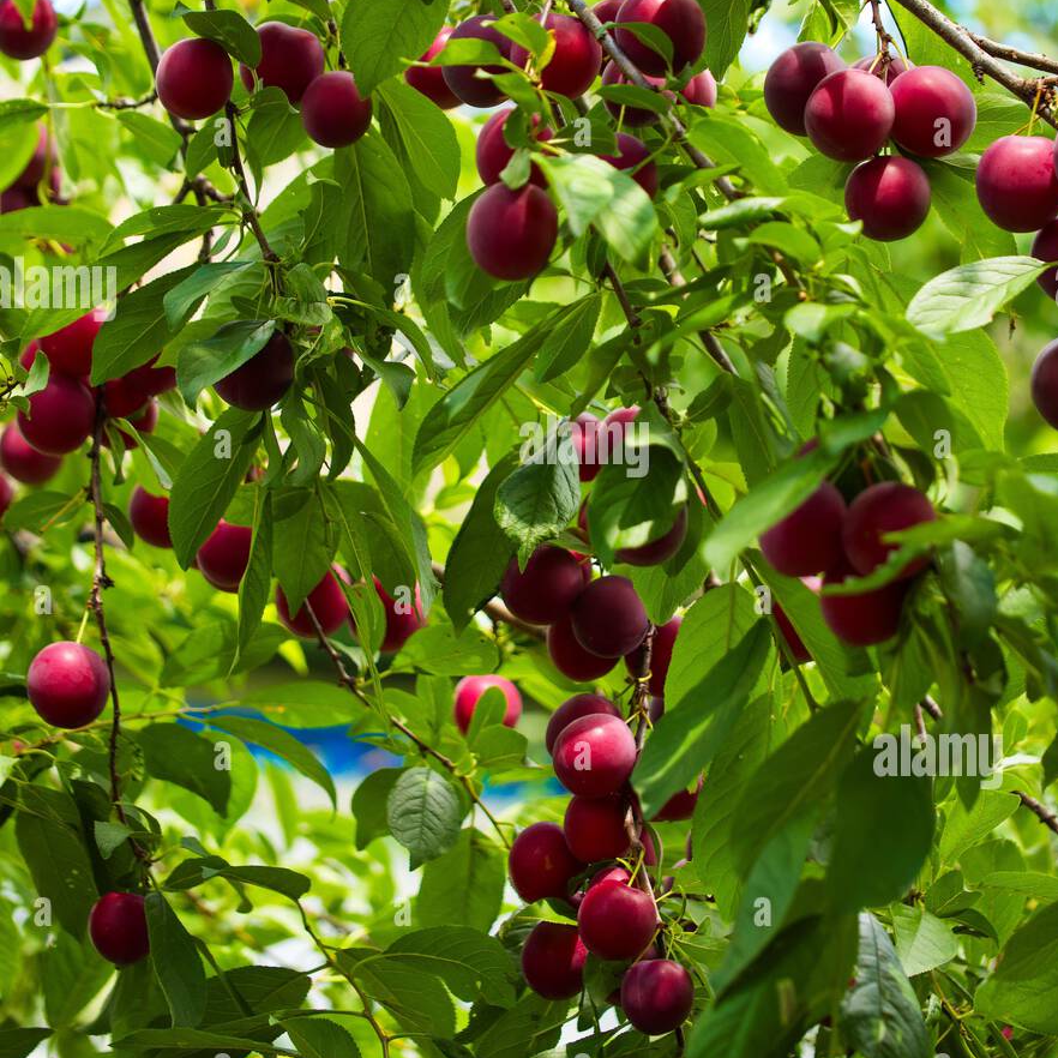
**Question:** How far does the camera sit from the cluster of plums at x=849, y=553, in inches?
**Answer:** 27.5 in.

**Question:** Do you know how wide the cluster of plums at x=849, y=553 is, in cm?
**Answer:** 4.6 cm.

